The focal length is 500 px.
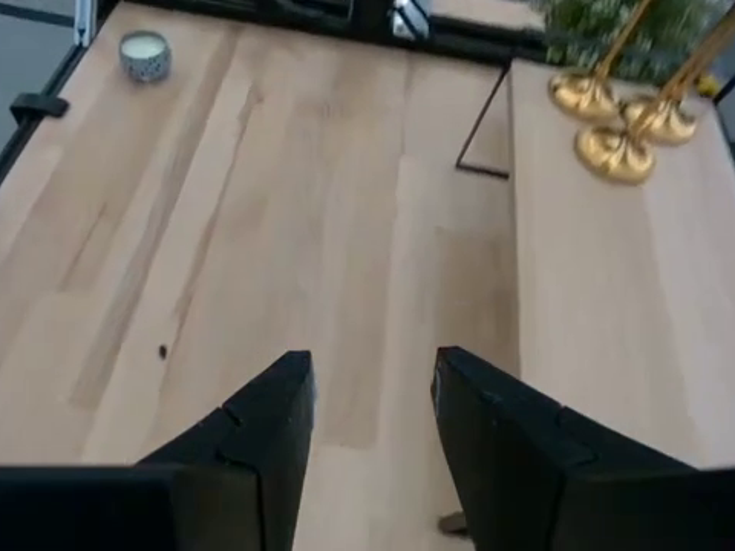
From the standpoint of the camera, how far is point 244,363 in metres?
0.440

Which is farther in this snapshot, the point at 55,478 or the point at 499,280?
the point at 499,280

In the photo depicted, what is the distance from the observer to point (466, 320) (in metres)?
0.506

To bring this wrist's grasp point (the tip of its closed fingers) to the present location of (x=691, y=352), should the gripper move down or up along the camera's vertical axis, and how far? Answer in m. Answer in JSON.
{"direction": "down", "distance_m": 0.032}

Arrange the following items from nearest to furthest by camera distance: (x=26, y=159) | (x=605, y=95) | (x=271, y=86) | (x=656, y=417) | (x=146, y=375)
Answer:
1. (x=656, y=417)
2. (x=146, y=375)
3. (x=605, y=95)
4. (x=26, y=159)
5. (x=271, y=86)

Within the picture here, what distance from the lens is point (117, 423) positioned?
393mm

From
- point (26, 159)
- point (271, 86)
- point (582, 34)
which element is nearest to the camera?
point (26, 159)

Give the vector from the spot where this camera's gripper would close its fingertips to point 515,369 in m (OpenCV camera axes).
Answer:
(0.093, 0.041, 0.216)

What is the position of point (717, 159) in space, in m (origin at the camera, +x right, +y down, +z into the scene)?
(0.305, -0.101, 0.462)

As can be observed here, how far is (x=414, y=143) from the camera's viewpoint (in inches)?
24.65

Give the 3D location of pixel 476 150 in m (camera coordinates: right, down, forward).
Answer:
(0.135, -0.156, 0.638)

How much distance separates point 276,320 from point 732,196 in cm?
40.6

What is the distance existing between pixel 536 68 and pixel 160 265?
41.4 centimetres

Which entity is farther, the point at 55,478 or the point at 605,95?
the point at 605,95

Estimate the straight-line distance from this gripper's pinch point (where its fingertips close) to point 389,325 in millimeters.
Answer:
380

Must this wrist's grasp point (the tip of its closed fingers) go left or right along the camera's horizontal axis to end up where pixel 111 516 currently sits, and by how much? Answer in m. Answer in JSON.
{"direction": "left", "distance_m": 0.019}

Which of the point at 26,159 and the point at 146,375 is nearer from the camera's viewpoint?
the point at 146,375

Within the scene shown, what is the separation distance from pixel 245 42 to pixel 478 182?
37.6cm

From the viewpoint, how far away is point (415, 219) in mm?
563

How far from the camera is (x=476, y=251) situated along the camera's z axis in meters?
0.554

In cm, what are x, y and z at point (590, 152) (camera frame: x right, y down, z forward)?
(18.3, -10.2, 42.9)

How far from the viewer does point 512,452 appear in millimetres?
71

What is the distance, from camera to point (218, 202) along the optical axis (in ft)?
1.731

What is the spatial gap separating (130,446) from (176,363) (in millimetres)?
77

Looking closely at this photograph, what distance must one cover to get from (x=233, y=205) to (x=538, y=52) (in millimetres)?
513

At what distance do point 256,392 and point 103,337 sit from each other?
0.416 metres

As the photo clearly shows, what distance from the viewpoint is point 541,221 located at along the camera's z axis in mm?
388
